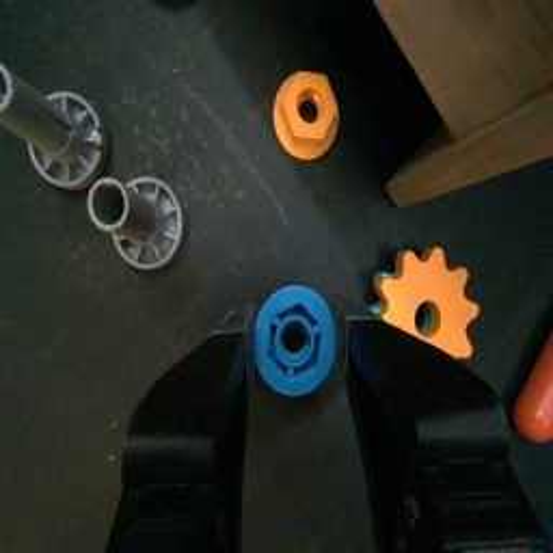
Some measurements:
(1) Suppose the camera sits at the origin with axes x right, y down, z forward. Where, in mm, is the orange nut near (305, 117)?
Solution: (14, -59, 171)
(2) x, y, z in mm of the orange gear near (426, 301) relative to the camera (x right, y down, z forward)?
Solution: (71, 10, 162)
